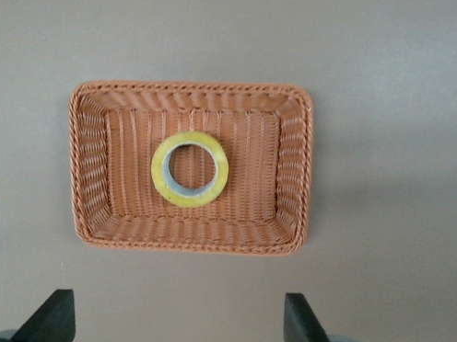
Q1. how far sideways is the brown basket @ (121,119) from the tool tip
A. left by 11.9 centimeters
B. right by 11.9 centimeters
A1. A.

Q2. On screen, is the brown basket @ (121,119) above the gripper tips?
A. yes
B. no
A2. A.

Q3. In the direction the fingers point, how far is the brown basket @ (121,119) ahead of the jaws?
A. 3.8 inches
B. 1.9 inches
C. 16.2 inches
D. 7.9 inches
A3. C.

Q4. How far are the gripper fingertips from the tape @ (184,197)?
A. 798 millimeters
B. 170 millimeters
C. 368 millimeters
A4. C.

